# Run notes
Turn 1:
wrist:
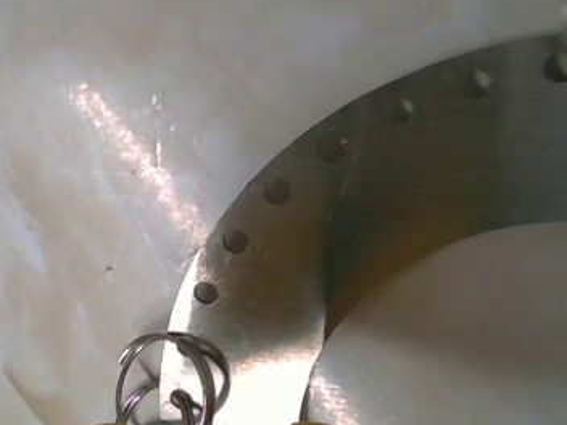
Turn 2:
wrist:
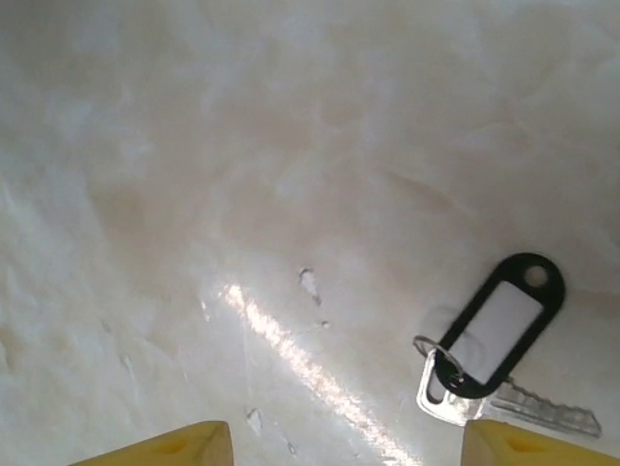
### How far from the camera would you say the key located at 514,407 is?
About 5.8 inches.

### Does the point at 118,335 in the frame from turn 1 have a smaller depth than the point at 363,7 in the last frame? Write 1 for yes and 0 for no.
1

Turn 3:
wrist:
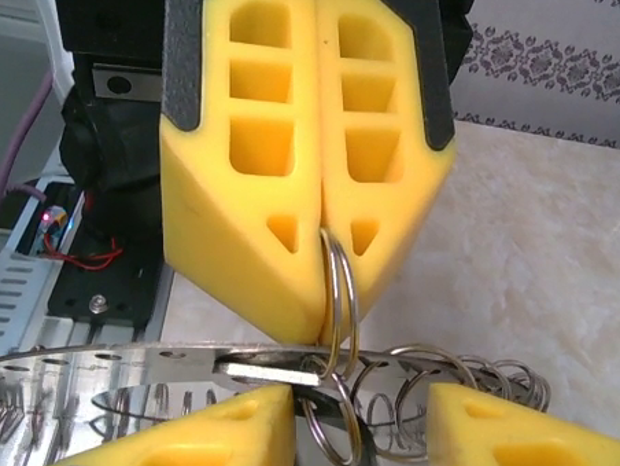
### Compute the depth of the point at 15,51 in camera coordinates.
About 23.7 inches.

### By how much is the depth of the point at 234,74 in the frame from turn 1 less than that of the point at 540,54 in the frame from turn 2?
1.3 inches.

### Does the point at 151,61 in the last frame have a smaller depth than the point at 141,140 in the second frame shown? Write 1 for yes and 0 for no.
1

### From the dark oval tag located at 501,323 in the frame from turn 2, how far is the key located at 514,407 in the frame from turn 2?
About 1.0 inches.

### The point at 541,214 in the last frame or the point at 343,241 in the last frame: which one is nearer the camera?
The point at 343,241 in the last frame.

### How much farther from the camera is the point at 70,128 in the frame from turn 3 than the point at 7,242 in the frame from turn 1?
9.4 inches.

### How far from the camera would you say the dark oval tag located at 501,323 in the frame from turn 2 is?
About 5.8 inches.

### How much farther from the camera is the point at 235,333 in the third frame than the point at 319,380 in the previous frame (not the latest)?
10.1 inches.

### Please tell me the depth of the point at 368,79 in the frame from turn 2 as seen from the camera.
About 6.2 inches.

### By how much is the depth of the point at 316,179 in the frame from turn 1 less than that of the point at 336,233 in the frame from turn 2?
2.2 inches.

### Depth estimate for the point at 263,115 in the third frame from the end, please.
About 4.3 inches.

